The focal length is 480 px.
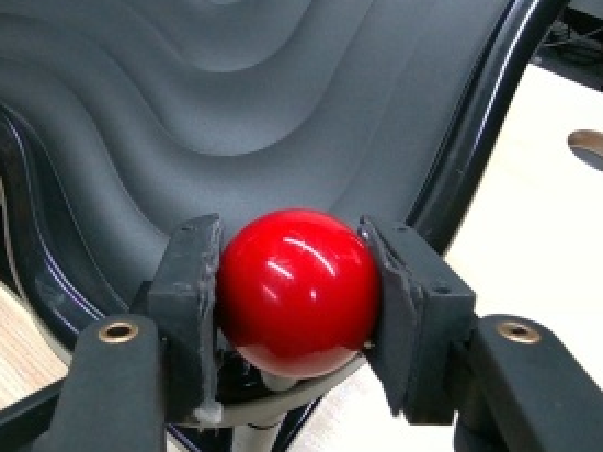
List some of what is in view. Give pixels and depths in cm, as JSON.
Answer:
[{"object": "red ball", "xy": [301, 292], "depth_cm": 8.5}]

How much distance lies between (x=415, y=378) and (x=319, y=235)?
0.030 meters

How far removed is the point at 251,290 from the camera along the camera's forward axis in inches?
3.40

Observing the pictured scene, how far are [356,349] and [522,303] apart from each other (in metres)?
0.219

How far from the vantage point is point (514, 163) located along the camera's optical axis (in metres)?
0.359

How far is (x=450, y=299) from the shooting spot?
7.6 cm

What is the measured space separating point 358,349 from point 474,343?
0.027 metres

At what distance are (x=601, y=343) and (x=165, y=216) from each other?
0.243 meters

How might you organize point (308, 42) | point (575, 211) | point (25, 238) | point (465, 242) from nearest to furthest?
1. point (25, 238)
2. point (308, 42)
3. point (465, 242)
4. point (575, 211)

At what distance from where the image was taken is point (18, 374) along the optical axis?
204 mm

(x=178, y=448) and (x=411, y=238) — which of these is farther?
(x=178, y=448)

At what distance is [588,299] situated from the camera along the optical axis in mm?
288

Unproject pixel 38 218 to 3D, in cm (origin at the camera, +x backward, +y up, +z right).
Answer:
(-12.2, 0.2, -7.1)

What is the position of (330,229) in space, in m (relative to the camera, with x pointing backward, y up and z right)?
(-0.094, -0.001, 0.005)

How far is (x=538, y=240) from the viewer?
12.32 inches

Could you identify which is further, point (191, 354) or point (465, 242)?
point (465, 242)

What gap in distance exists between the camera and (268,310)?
3.33 inches

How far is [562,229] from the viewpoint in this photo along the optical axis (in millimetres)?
323
